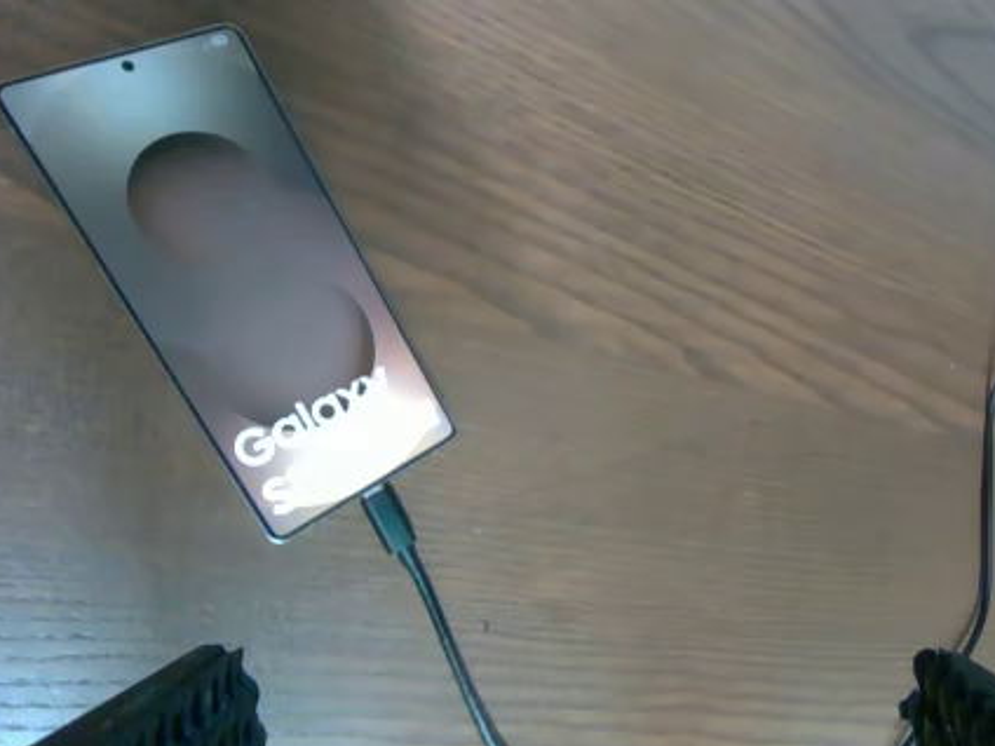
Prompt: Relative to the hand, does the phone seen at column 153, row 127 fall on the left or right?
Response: It's left for the phone seen at column 153, row 127.

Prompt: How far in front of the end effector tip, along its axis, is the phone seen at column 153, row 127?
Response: 19.0 cm more.

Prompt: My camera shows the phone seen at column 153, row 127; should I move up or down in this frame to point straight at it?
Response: Move up in the image.

